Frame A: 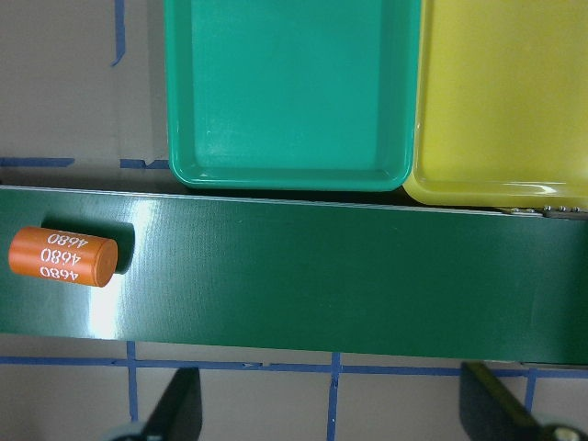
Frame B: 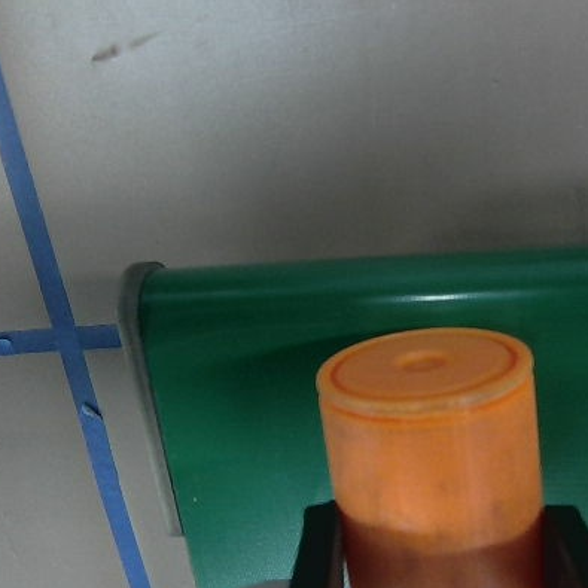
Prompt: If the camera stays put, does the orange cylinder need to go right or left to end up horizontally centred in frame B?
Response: Left

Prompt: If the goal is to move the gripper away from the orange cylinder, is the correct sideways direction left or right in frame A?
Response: Right

